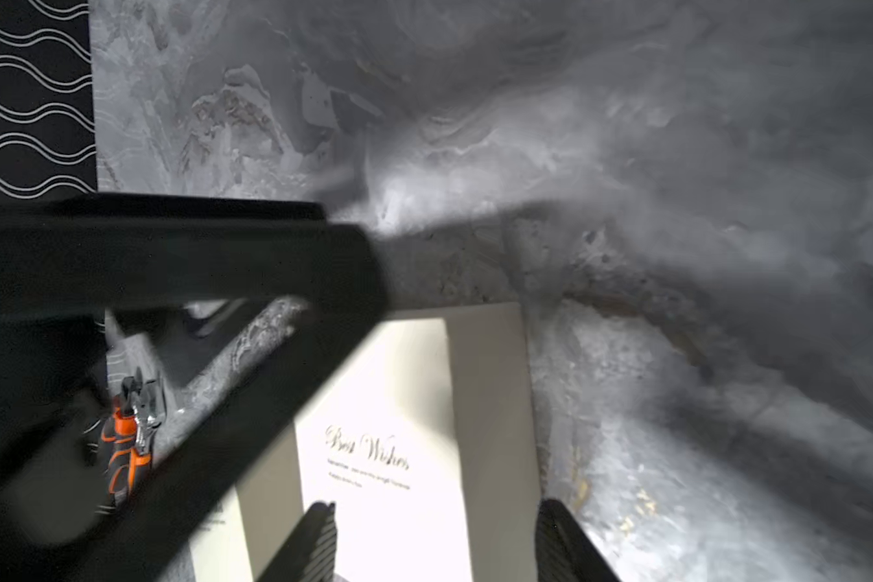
lateral gap to the box at (416, 429) (meters; count right as positive) ... -0.007
the box at (416, 429) distance along gripper axis (meters) ... 0.026
